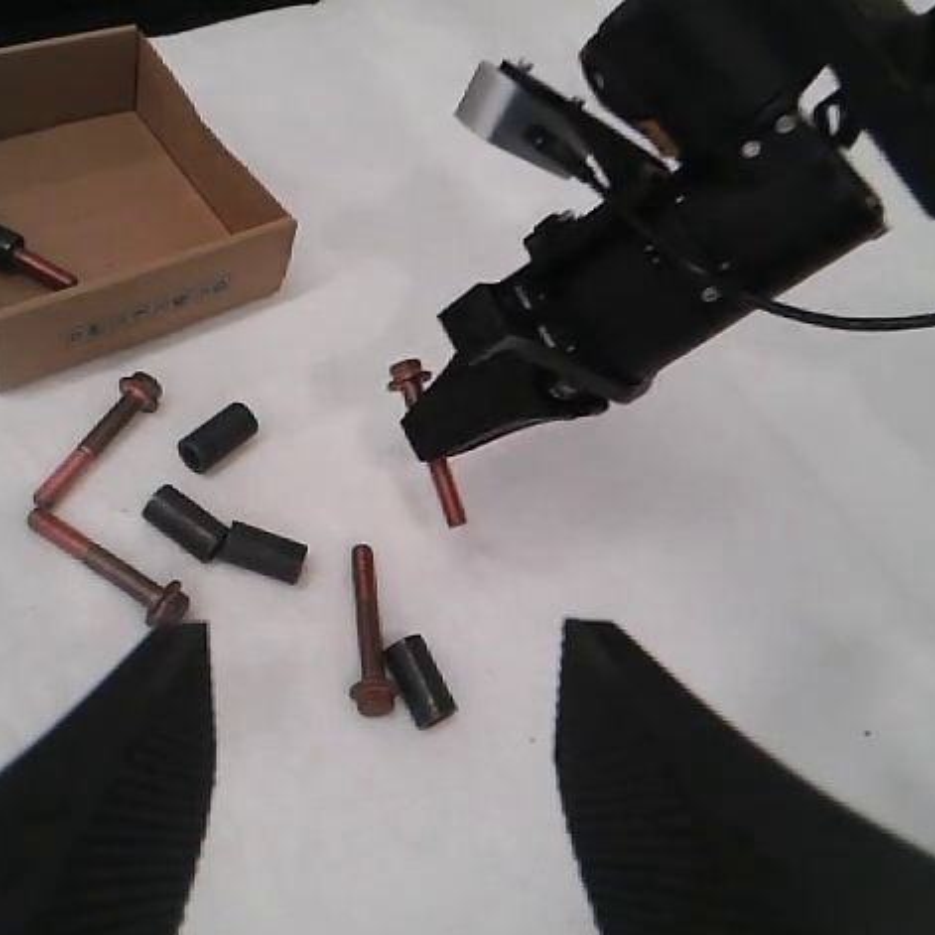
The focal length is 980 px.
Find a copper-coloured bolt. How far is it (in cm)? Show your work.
Pixel: (141, 392)
Edge pixels: (36, 491), (155, 379)
Apparent size = sqrt((155 - 36)^2 + (491 - 379)^2) = 163 px
Actual size: about 7.2 cm
Depth = focal length * actual size / apparent size = 980 * 7.2 / 163 = 43.3 cm
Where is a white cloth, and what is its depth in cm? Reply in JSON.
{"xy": [791, 521], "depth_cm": 52.1}
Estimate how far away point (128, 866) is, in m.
0.085
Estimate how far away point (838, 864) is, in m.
0.069
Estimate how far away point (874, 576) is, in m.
0.513
